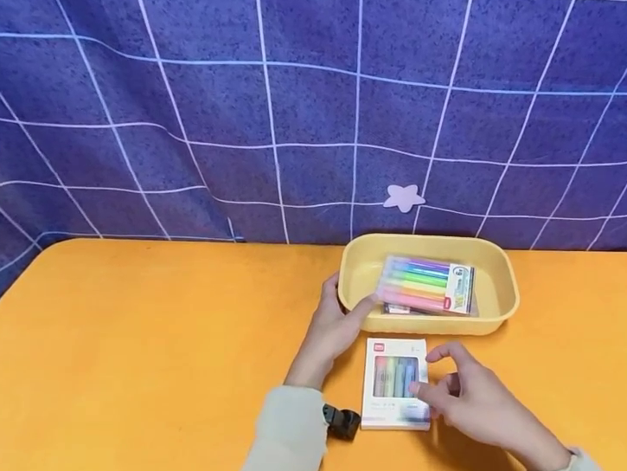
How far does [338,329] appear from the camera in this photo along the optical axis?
18.57 inches

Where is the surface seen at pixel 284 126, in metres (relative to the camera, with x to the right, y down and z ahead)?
(-0.034, -0.150, 0.531)

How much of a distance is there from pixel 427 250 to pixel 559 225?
220 mm

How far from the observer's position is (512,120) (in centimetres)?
46.5

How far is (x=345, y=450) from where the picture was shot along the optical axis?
44.6 cm

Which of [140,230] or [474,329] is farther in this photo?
[140,230]

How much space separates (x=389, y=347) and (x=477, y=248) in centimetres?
21.5

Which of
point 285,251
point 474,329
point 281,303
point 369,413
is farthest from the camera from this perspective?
point 285,251

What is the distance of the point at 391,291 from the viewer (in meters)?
0.569

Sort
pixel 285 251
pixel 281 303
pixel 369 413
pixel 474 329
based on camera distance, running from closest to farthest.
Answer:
pixel 369 413, pixel 474 329, pixel 281 303, pixel 285 251

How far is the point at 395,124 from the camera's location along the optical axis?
504mm

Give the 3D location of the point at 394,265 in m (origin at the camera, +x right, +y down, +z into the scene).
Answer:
(0.121, 0.050, 0.609)

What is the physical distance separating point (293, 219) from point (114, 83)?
0.924 ft

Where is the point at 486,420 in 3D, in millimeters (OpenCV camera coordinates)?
(153, 185, 347)

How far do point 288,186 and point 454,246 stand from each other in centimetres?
26.4

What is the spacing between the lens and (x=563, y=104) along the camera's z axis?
451mm

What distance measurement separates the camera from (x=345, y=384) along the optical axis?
1.646 feet

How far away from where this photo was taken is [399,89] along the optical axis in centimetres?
46.1

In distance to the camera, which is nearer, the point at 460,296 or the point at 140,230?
the point at 460,296

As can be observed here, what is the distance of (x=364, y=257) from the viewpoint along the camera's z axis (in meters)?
0.620

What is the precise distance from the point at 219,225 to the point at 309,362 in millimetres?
324

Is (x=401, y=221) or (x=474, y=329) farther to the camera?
(x=401, y=221)

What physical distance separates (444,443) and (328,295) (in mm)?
234
